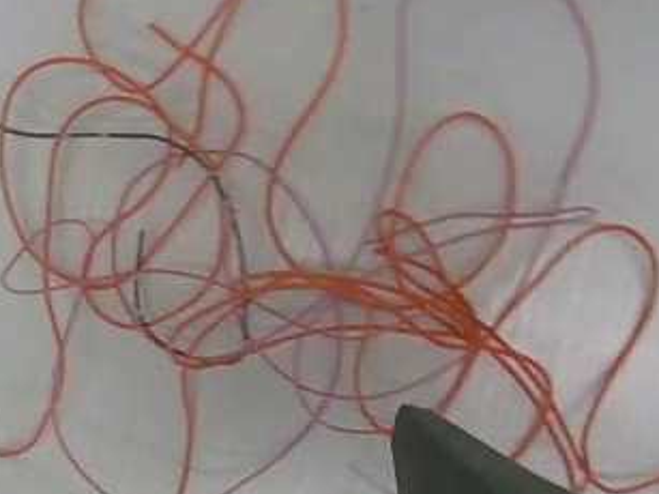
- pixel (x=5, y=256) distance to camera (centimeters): 30
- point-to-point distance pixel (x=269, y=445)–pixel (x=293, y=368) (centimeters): 3
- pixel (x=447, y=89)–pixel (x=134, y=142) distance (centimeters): 11
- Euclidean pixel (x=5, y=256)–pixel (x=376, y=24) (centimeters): 16
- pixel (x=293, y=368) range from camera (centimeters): 30
